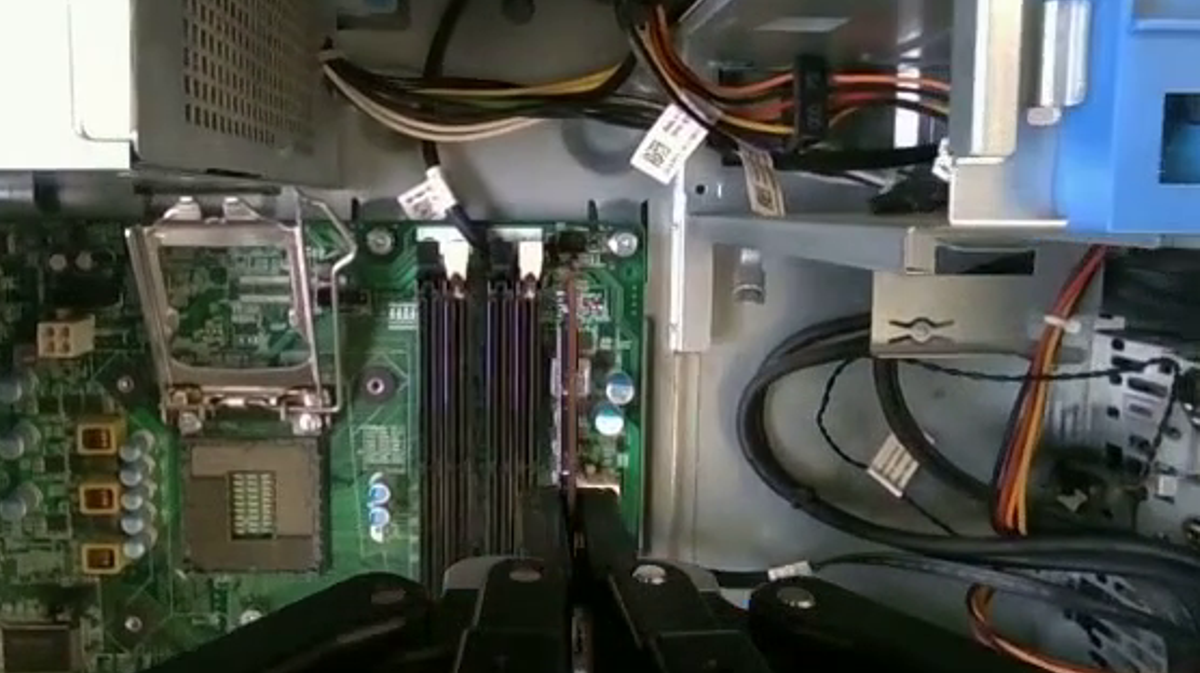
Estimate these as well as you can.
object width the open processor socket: 4 cm
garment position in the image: not in the image
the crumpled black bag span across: not in this picture
